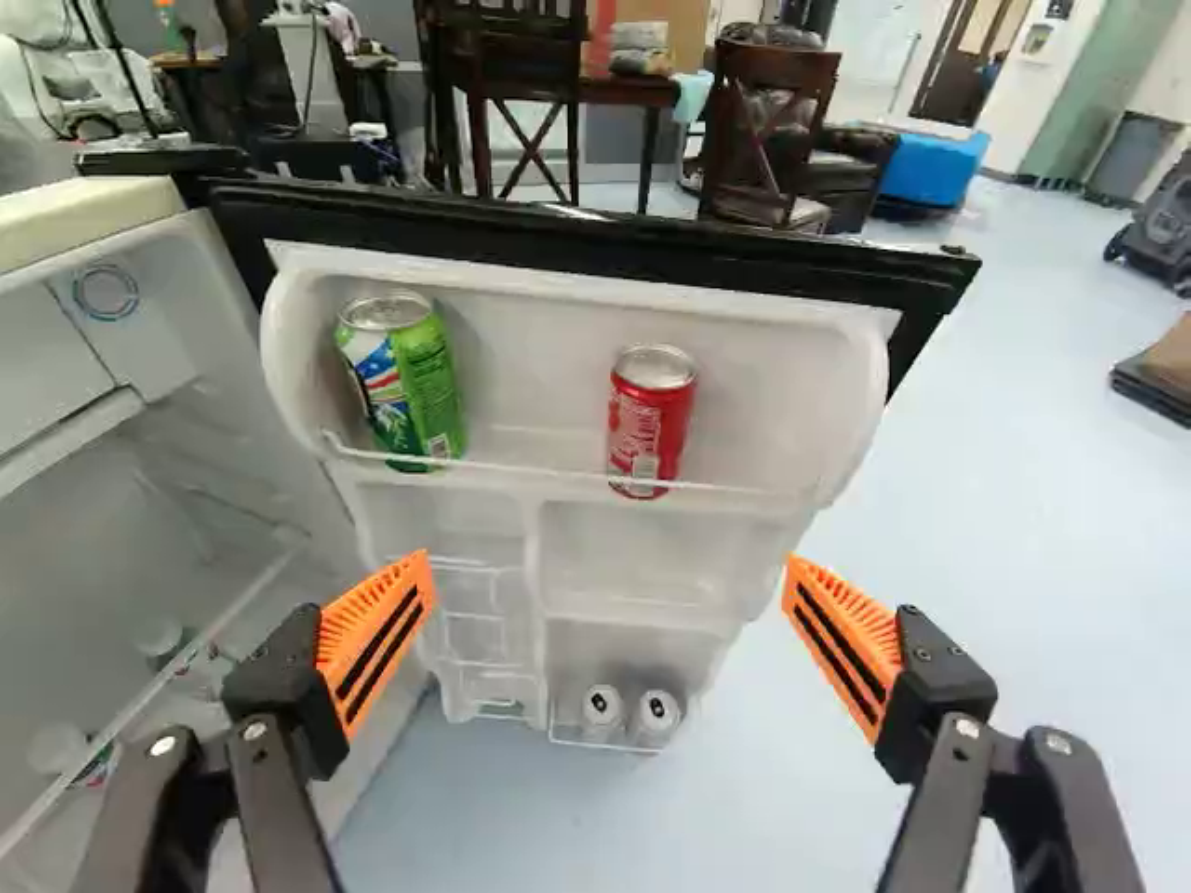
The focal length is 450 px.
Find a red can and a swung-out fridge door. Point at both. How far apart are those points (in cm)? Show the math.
Red can: at (650, 419), depth ≈ 27.9 cm
Swung-out fridge door: at (642, 566), depth ≈ 46.0 cm
Difference across the image ≈ 13.4 cm
Depth difference = 46.0 - 27.9 = 18.1 cm
Straight-line distance = √(difference across the image² + depth difference²) = √(13.4² + 18.1²) = 22.5 cm
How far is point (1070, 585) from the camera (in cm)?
110.1
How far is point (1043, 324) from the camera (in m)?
2.227
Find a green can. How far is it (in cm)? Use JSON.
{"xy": [412, 378], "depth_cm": 27.5}
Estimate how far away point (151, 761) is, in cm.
9.3
